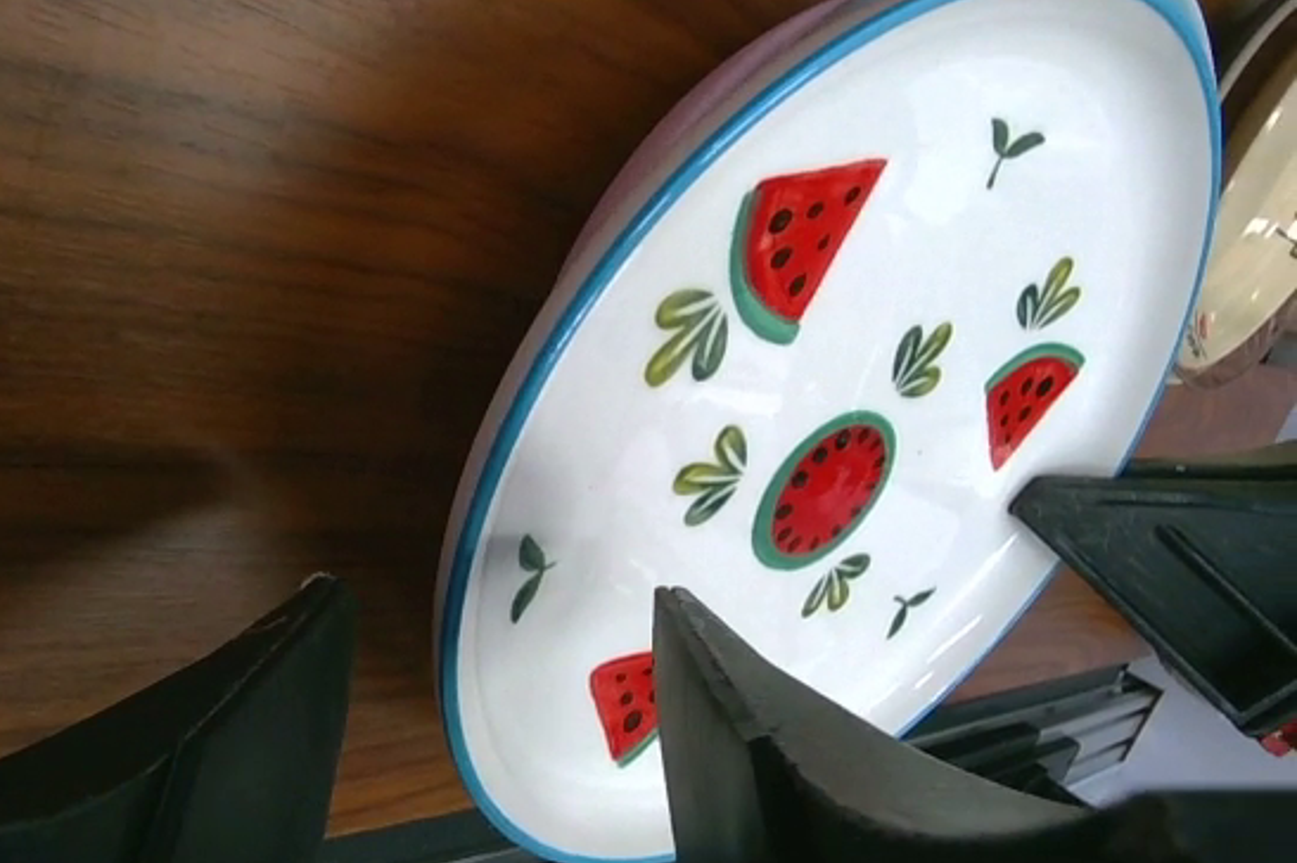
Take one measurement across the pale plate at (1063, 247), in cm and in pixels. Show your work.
Real span ≈ 19.4 cm
Opposite edges: (475, 793), (1186, 17)
Span in pixels = √((1186 - 475)² + (793 - 17)²) = 1052 px
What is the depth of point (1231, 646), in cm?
24.8
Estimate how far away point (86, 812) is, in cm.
6.2
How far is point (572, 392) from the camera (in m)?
0.141
